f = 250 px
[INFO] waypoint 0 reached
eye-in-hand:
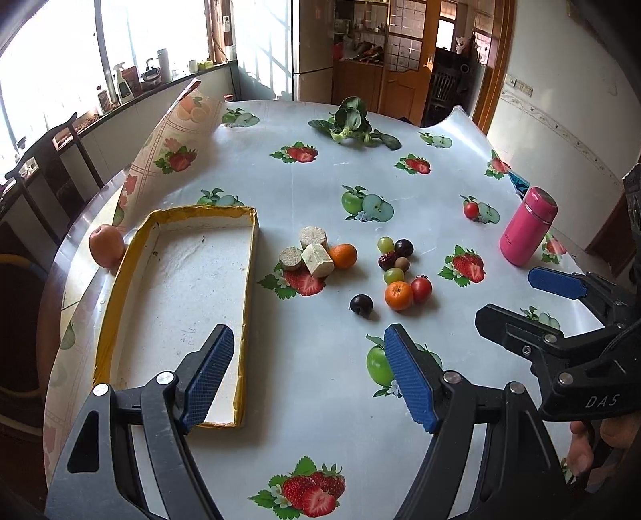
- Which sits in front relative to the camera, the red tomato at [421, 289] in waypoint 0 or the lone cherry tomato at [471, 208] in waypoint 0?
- the red tomato
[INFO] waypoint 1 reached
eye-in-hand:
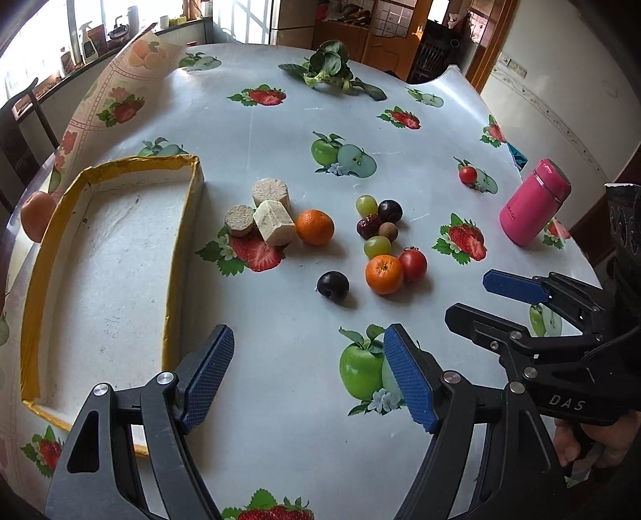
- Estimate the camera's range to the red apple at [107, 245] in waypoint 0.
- 30.6 centimetres
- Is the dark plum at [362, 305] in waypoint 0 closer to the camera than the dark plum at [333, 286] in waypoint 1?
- no
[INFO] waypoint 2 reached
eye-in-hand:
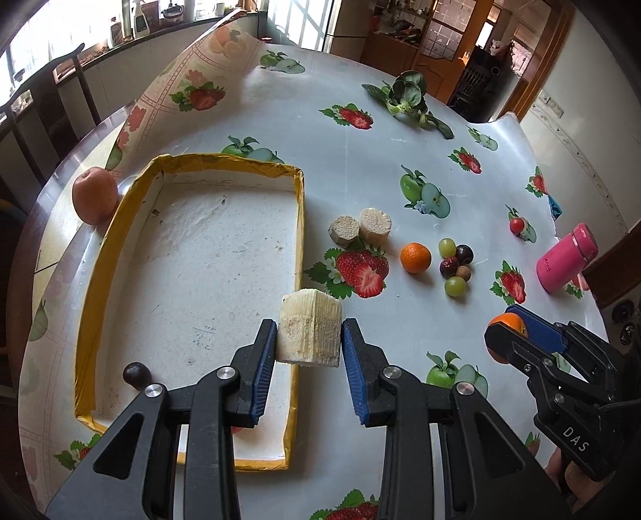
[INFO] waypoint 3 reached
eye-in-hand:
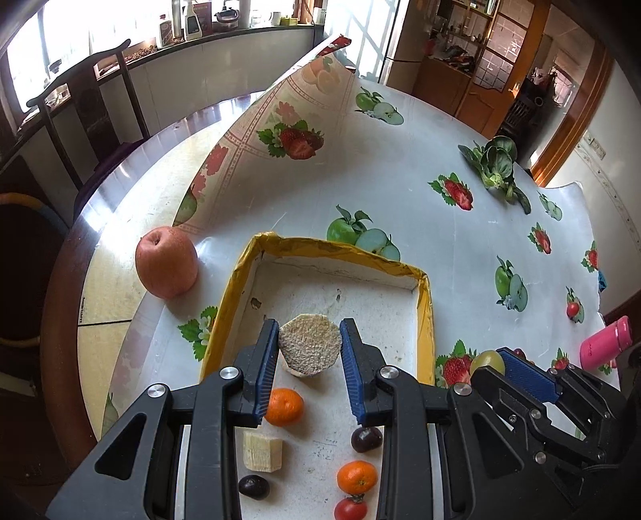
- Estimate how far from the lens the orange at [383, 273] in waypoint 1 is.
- 20.7 centimetres
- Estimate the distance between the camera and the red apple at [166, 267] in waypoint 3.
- 20.4 centimetres
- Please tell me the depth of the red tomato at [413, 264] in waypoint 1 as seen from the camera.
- 21.7 centimetres
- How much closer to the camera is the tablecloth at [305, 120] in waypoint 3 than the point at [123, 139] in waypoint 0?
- 60.9 centimetres
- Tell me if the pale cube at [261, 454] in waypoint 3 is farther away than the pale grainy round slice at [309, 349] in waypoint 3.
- yes
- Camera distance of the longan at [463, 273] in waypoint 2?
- 25.5 centimetres
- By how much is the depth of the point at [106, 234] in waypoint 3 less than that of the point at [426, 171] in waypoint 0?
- 16.1 centimetres
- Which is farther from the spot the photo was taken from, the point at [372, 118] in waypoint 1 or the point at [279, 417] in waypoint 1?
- the point at [372, 118] in waypoint 1
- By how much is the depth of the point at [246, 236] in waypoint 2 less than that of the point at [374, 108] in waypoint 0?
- 159.6 centimetres
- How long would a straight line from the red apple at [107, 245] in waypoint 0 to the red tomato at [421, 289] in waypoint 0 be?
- 47.7 centimetres
